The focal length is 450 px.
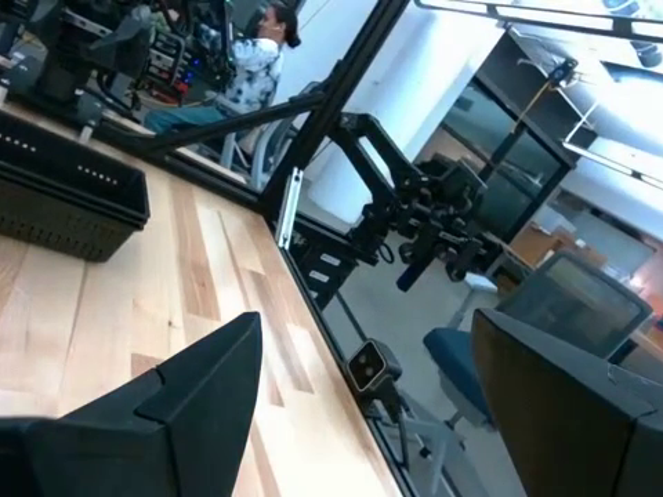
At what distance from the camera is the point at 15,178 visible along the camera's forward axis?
330mm

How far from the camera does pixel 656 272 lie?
4547mm

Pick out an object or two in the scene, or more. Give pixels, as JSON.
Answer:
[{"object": "person", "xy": [254, 62]}]

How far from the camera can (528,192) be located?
524.1 centimetres

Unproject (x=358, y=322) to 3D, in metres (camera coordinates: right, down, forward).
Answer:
(0.179, 0.497, 3.011)

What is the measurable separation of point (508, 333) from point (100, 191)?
0.468 meters

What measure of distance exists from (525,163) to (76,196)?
549.5 cm

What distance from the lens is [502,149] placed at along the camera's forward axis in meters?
5.179

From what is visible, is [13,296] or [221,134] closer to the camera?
[13,296]

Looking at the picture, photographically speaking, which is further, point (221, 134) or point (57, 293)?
point (221, 134)

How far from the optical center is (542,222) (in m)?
5.312

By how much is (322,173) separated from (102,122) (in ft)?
14.836

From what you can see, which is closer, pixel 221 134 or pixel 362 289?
pixel 221 134

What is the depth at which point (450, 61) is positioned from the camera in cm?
440.1

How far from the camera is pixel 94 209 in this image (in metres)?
0.364

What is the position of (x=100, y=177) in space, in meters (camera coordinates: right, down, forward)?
(-0.238, -0.073, 0.455)

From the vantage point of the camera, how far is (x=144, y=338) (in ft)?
1.185

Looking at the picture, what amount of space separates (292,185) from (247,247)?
0.193m
